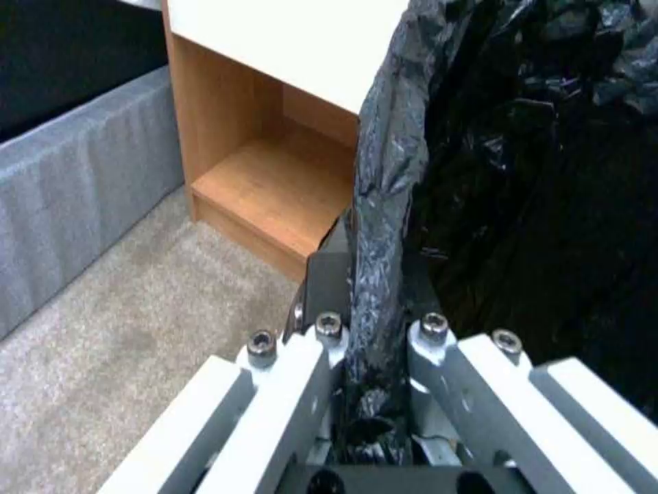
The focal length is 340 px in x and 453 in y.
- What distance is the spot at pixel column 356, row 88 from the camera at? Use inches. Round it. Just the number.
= 15
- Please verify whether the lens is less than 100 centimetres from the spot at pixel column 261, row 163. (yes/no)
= Yes
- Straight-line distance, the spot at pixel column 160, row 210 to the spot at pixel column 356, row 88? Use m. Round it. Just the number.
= 0.48
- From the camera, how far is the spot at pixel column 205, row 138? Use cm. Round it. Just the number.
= 63
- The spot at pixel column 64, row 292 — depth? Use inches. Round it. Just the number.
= 21
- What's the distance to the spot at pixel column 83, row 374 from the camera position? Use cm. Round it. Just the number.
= 47
